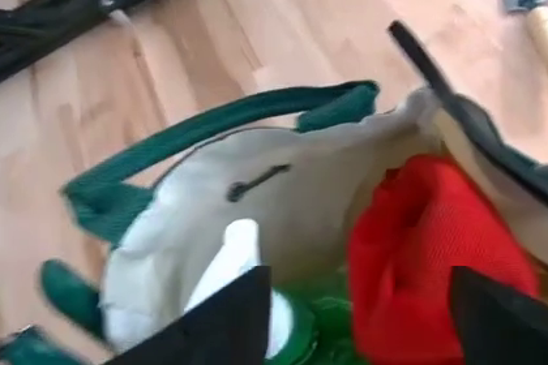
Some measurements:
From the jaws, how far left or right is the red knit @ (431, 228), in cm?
Right 2.0 cm
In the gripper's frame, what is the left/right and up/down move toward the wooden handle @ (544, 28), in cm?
Right 14.3 cm / up 7.2 cm
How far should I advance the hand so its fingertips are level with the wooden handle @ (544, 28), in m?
0.230 m
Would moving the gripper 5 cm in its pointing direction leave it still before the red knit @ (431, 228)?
Nope
